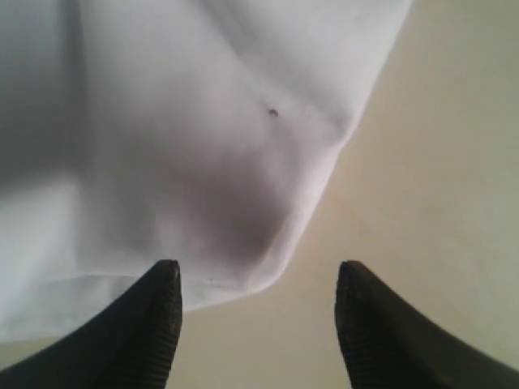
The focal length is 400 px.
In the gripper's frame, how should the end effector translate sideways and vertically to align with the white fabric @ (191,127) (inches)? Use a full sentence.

The alignment correction needed for the white fabric @ (191,127) in gripper coordinates is 0.9 inches to the left and 1.5 inches up.

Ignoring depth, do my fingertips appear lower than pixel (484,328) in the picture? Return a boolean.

False.

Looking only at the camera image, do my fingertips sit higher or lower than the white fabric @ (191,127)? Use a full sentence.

In the camera image, the fingertips appear lower than the white fabric @ (191,127).

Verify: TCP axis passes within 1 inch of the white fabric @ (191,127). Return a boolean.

false

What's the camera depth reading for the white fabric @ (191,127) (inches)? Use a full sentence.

The z-distance from the camera to the white fabric @ (191,127) is 5.7 inches.

